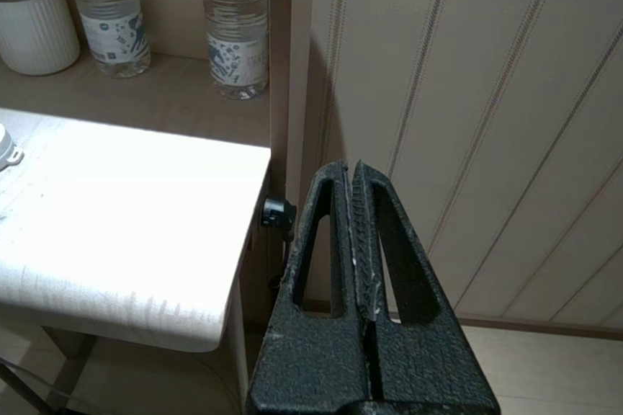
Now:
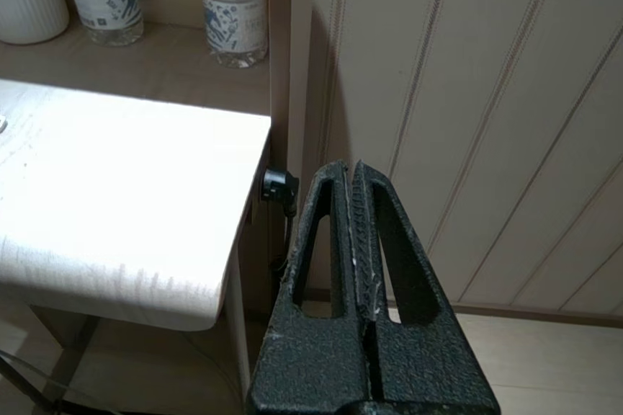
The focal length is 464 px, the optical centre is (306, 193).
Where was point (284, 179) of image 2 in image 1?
[282, 207]
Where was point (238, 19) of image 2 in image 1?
[240, 56]
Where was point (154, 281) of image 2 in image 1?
[163, 307]
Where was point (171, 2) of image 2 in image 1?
[177, 35]
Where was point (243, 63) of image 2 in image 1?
[245, 95]
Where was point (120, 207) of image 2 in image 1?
[131, 237]
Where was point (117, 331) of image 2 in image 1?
[118, 341]
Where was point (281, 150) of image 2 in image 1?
[280, 180]
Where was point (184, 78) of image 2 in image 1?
[189, 110]
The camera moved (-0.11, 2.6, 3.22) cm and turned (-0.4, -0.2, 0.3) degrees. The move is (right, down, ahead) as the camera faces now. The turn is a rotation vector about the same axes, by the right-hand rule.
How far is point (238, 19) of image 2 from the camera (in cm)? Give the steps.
Same point in image 1: (240, 56)
Lens distortion: small
With the camera's turn undone = (240, 56) rotated by (0.4, 0.2, -0.3) degrees = (241, 53)
Parallax in y = 53 − 19 = 34 px
Pixels from centre = 53 − 193 = -140 px
Depth = (focal length × move down − pixels from centre × move ahead) ÷ parallax = (464 × 2.6 − (-140) × 3.22) ÷ 34 = (1206.4 − (-450.8)) ÷ 34 = 1657.2 ÷ 34 = 48.7 cm
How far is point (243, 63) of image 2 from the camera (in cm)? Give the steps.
Same point in image 1: (245, 95)
Lens distortion: small
With the camera's turn undone = (245, 95) rotated by (0.4, 0.2, -0.3) degrees = (246, 92)
Parallax in y = 92 − 63 = 29 px
Pixels from centre = 92 − 193 = -101 px
Depth = (focal length × move down − pixels from centre × move ahead) ÷ parallax = (464 × 2.6 − (-101) × 3.22) ÷ 29 = (1206.4 − (-325.22)) ÷ 29 = 1531.62 ÷ 29 = 52.8 cm
